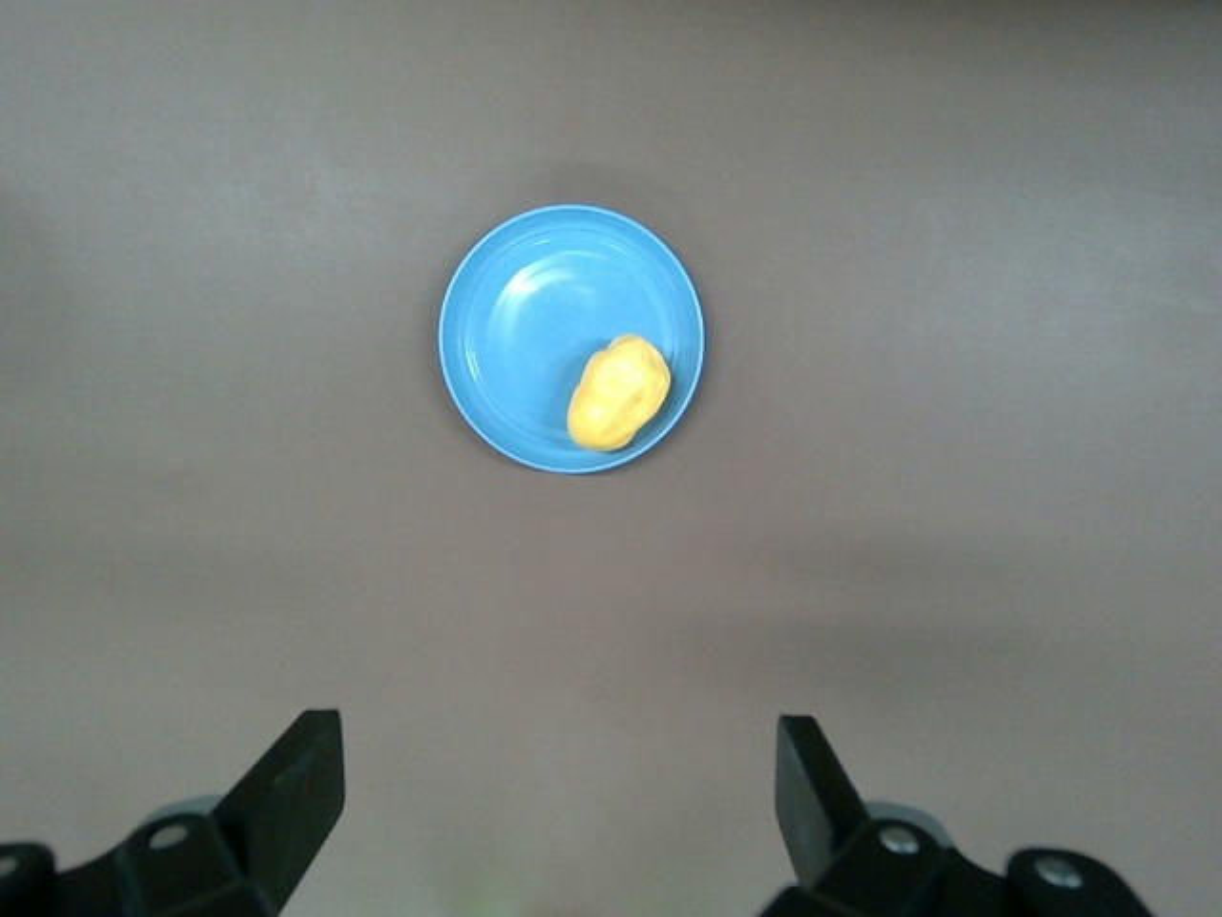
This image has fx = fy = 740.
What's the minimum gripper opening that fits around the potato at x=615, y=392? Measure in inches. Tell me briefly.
The breadth of the potato at x=615, y=392 is about 2.4 in.
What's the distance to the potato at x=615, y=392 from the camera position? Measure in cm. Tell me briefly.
The range from the camera to the potato at x=615, y=392 is 53.2 cm.
